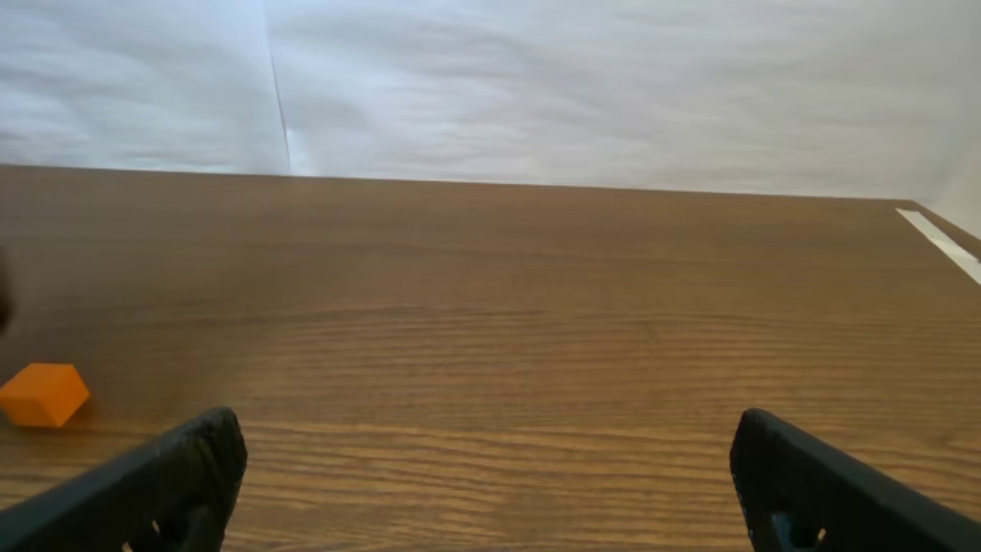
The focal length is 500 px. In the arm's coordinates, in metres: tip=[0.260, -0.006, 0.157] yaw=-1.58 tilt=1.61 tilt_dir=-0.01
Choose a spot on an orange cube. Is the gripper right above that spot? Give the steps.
Orange cube: pixel (42, 393)
Going straight down, the gripper lands: below the picture
Offset right in the picture ≈ -0.259 m
Offset up in the picture ≈ 0.122 m
Picture right, in the arm's axes = (cos(yaw), sin(yaw)) = (cos(-1.58), sin(-1.58)) = (-0.009, -1.000)
Picture up, in the arm's axes = (-sin(yaw), cos(yaw)) = (1.000, -0.009)
Move = offset right × picture right + offset up × picture up = -0.259 × (-0.009, -1.000) + 0.122 × (1.000, -0.009) = (0.124, 0.258) m
New position = tip + move = (0.260, -0.006) + (0.124, 0.258) = (0.384, 0.252) m
Length of the move = √(0.124² + 0.258²) = 0.286 m
Lined up (within 0.02 m)? 0.286 ≥ 0.02, so no
